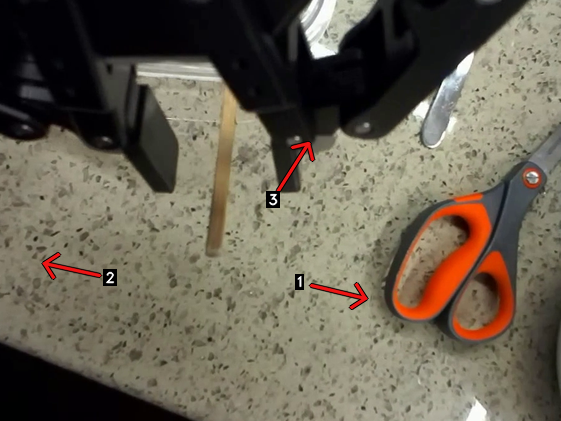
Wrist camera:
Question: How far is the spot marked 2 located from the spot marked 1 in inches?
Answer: 6.5

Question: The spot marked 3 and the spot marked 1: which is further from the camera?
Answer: spot marked 1

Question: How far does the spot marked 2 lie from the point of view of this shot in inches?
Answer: 9.3

